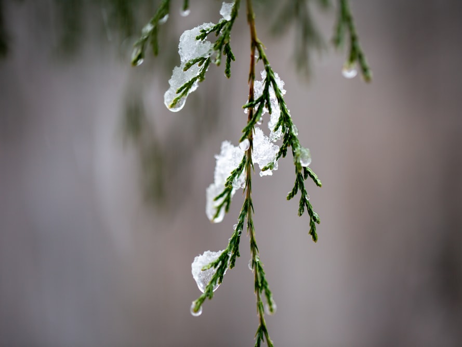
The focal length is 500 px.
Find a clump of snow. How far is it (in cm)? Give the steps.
Pixel: (187, 55)
Edge pixels: (170, 110), (205, 23)
Size in the image = sqrt((205 - 170)^2 + (110 - 23)^2) = 94 px
Physical size ≈ 2.8 cm
Distance = focal length * physical size / size in the image = 500 * 2.8 / 94 = 14.9 cm
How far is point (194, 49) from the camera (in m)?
0.151
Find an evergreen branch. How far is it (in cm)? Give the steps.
Pixel: (287, 139)
Edge pixels: (252, 43), (316, 240)
Size in the image = sqrt((316 - 252)^2 + (240 - 43)^2) = 207 px
Physical size ≈ 5.8 cm
Distance = focal length * physical size / size in the image = 500 * 5.8 / 207 = 14.0 cm
